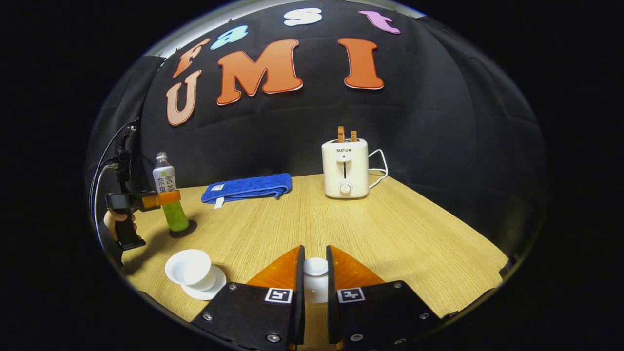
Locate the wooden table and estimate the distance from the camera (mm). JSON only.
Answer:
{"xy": [390, 234], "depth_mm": 254}

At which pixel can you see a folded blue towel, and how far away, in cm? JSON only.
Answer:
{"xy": [246, 188], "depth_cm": 55.2}

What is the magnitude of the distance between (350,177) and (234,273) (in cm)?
36.6

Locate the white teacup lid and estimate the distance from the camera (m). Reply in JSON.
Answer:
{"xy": [316, 267], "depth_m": 0.115}

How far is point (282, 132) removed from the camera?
611 millimetres

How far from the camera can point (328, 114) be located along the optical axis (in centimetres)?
57.2

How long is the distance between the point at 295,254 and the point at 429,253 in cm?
22.1

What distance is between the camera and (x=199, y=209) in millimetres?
450

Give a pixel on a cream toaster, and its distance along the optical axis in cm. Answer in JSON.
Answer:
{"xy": [344, 168], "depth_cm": 40.7}

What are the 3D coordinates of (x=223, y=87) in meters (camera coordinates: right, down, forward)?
(-0.409, -0.482, 0.516)

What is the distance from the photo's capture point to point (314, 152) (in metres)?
0.65

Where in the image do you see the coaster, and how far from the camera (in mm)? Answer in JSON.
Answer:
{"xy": [184, 228], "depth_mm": 293}

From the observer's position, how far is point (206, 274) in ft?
0.40

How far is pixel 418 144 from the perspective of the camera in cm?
54.0

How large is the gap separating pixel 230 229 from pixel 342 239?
0.880 ft

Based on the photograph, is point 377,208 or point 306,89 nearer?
point 377,208

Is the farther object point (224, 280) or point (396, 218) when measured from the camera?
point (396, 218)

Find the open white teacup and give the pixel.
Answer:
(188, 267)

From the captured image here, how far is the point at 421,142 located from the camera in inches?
20.82

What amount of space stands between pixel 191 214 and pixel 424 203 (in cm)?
71.7

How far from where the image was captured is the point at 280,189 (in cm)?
53.9

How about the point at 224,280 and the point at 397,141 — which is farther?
the point at 397,141

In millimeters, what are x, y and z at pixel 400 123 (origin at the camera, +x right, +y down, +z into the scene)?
(373, -270, 544)
